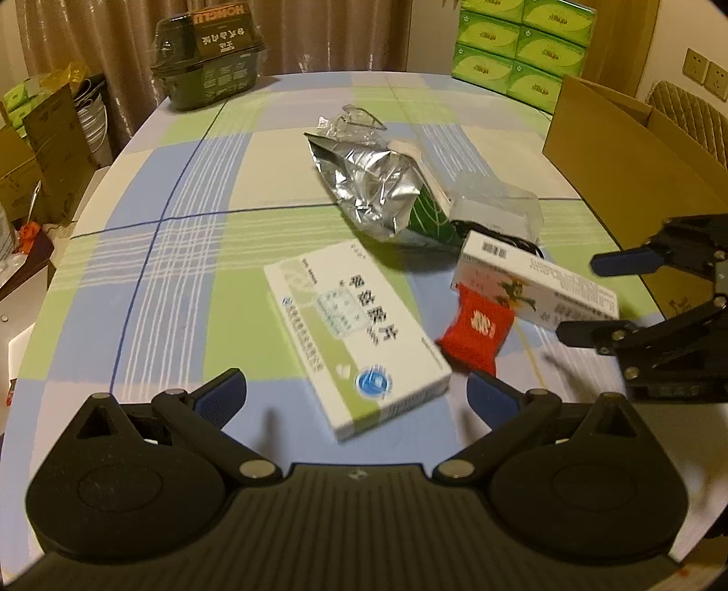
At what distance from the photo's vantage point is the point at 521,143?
423 mm

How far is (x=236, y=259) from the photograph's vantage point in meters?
0.260

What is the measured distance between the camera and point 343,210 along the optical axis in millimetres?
286

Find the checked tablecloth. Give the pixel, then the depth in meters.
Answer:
(191, 255), 0.261 meters

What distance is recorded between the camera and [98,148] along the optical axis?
933 mm

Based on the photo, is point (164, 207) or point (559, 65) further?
point (559, 65)

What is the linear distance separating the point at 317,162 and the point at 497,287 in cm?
19.7

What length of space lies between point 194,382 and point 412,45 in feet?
4.821

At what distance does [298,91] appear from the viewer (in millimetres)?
497

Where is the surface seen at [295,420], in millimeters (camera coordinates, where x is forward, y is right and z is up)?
(185, -39, -73)

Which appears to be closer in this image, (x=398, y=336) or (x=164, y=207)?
(x=398, y=336)

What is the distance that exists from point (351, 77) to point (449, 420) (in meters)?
0.610

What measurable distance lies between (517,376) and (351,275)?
12.9 centimetres

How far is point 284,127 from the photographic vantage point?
0.406 metres

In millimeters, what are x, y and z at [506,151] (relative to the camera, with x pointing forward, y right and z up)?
(399, 191, 188)

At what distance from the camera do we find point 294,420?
18.5 centimetres

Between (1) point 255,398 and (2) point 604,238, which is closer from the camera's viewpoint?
(1) point 255,398

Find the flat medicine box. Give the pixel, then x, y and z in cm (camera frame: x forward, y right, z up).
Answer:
(355, 332), at (19.5, -0.4, -2.2)

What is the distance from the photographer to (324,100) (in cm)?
46.9
